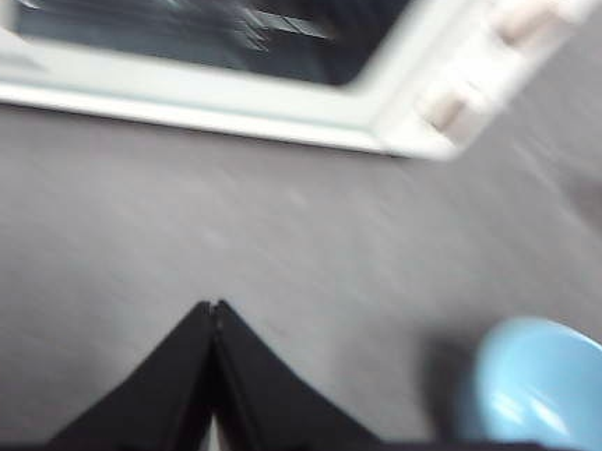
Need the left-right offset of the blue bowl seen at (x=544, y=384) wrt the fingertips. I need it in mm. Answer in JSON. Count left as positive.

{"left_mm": -193}

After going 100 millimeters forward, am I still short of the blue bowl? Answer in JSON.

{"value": true}

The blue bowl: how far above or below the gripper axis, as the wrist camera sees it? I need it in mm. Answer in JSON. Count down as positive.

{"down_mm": 164}

